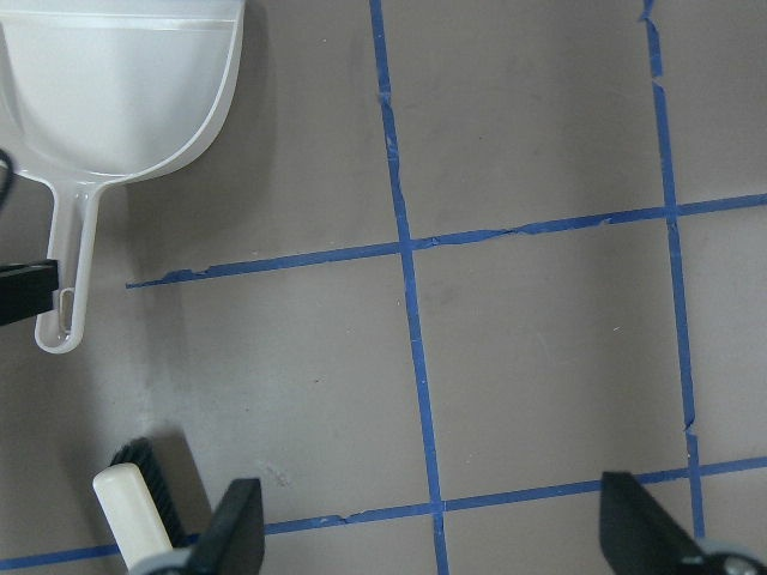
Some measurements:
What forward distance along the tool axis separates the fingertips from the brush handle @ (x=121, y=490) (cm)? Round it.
approximately 28 cm
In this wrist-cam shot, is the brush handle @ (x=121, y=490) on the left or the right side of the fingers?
left
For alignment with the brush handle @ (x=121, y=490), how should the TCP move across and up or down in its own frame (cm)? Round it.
23 cm left, 14 cm down
